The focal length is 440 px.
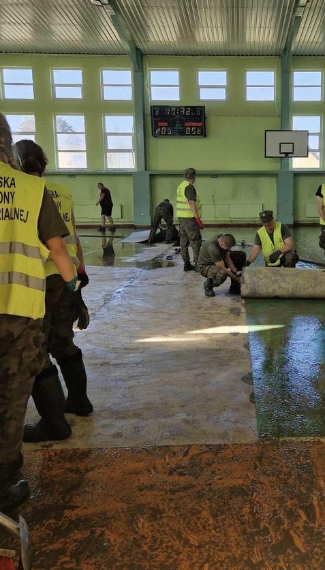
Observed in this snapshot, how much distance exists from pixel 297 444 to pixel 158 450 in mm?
700

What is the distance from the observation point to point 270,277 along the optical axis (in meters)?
5.11

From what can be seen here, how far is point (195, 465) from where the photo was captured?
6.91 ft

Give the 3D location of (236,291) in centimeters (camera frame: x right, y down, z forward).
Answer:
(97, 8, 566)

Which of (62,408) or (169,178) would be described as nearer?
(62,408)

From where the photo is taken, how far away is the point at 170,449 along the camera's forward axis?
2243 mm

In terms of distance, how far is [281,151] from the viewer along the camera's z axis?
1447 cm

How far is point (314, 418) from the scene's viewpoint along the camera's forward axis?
2.50m

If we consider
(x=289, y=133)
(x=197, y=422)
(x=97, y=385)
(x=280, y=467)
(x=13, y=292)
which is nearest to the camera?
(x=13, y=292)

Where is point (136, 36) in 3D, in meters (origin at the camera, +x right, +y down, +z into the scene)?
(-0.81, -7.79, 13.20)

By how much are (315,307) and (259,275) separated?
0.72m

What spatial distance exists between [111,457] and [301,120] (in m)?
15.6

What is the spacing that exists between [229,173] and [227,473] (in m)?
14.3

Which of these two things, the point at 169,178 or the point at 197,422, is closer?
the point at 197,422

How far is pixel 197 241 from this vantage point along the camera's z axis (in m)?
7.48

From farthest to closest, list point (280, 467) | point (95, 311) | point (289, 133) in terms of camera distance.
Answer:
1. point (289, 133)
2. point (95, 311)
3. point (280, 467)

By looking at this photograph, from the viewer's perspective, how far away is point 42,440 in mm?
2391

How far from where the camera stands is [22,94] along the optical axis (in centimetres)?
1530

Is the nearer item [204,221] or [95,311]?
[95,311]

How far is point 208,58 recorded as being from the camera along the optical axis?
583 inches

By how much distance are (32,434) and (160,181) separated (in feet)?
45.7

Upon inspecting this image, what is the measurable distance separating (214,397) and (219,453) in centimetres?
60

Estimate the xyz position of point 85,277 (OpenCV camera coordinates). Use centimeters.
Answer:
(-45, -5, 259)
